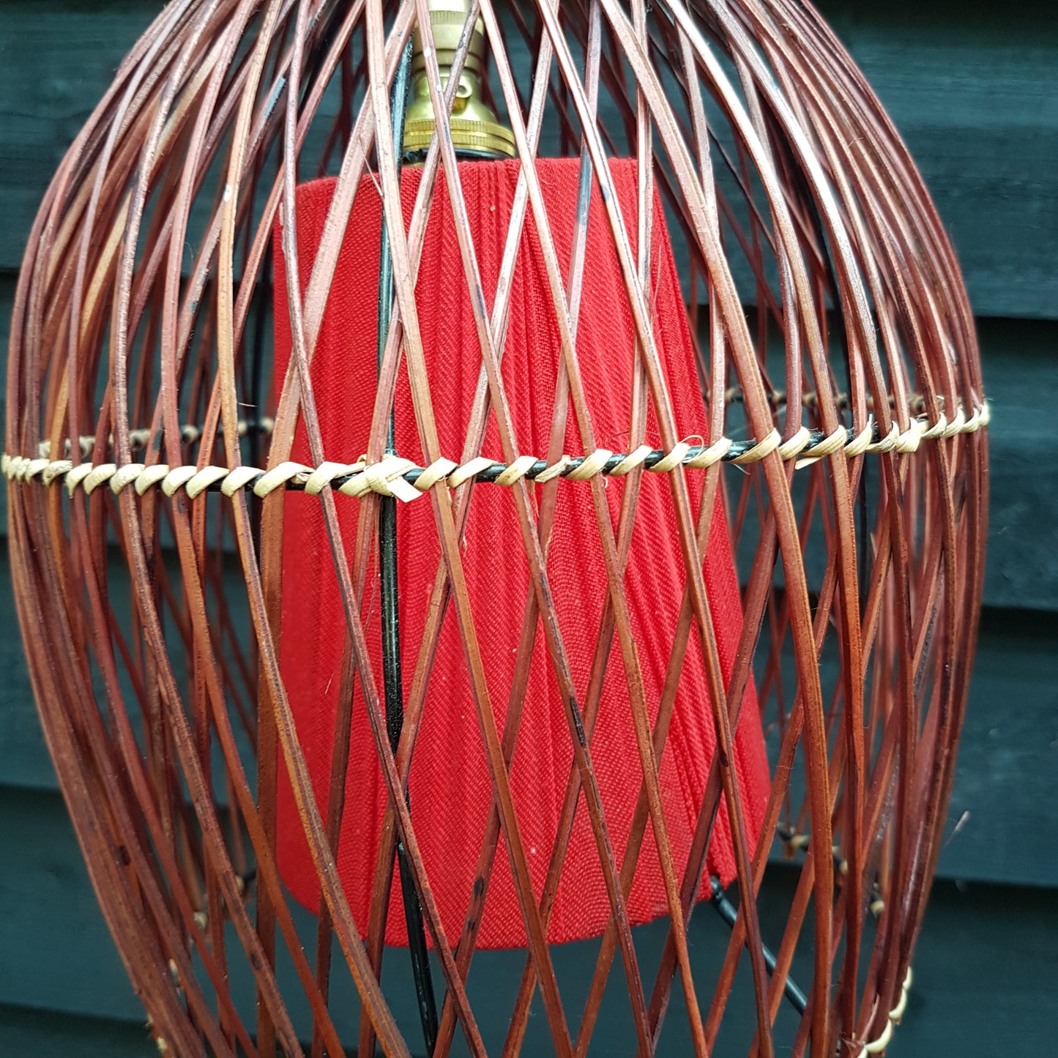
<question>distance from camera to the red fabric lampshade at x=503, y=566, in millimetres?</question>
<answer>345 mm</answer>
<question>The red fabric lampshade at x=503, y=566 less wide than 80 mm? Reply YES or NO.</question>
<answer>NO</answer>
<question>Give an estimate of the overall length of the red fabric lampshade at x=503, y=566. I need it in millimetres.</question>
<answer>225 mm</answer>
